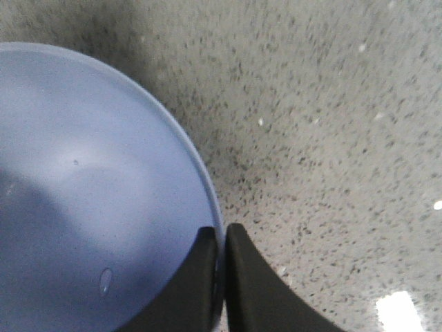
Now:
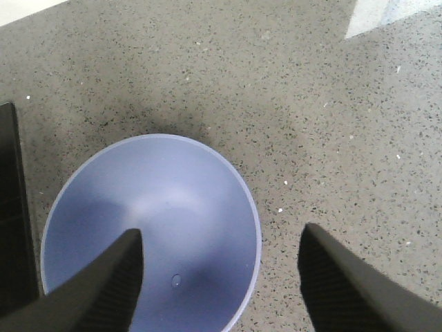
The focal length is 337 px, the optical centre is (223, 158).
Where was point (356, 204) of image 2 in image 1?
[366, 154]
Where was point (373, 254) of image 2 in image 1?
[390, 227]
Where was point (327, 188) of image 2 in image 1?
[324, 132]
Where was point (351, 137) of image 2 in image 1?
[363, 48]
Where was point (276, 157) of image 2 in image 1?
[246, 86]
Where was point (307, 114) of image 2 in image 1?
[294, 13]
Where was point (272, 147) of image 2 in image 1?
[240, 70]
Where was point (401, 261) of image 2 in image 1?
[429, 235]
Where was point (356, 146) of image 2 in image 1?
[370, 64]
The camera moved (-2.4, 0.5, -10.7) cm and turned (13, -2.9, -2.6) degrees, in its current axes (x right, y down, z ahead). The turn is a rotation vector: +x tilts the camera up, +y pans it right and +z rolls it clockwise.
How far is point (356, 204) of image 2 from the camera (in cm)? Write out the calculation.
In image 1: (366, 154)
Lens distortion: small
With the camera's turn undone = (366, 154) rotated by (-13, 2.9, 2.6) degrees = (389, 240)
Parallax in y = 240 - 204 = 36 px
Pixels from centre = 240 - 158 = 82 px
Depth = (focal length * move down - pixels from centre * move ahead) / parallax = (337 * 0.5 - 82 * (-10.7)) / 36 = (168.5 - (-877.4)) / 36 = 1045.9 / 36 = 29.1 cm
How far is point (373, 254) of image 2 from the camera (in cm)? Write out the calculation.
In image 1: (390, 227)
Lens distortion: small
With the camera's turn undone = (390, 227) rotated by (-13, 2.9, 2.6) degrees = (421, 325)
Parallax in y = 325 - 254 = 71 px
Pixels from centre = 325 - 158 = 167 px
Depth = (focal length * move down - pixels from centre * move ahead) / parallax = (337 * 0.5 - 167 * (-10.7)) / 71 = (168.5 - (-1786.9)) / 71 = 1955.4 / 71 = 27.5 cm
